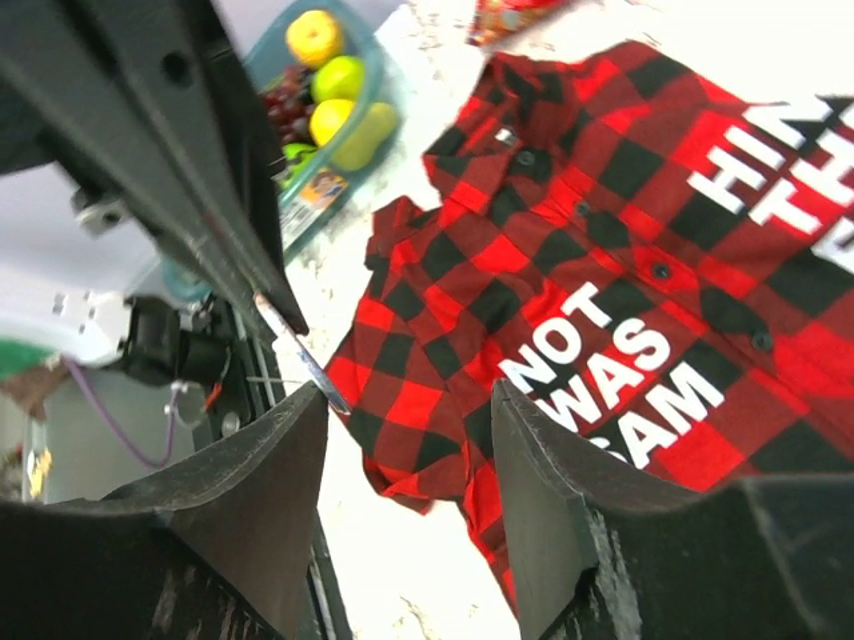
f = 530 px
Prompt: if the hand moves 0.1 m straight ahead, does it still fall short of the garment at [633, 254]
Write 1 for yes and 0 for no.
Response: 1

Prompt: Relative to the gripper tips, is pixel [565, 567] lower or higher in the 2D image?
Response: Lower.

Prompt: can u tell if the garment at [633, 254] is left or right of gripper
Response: Right.

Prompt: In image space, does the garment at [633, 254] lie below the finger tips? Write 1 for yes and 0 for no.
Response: 0.

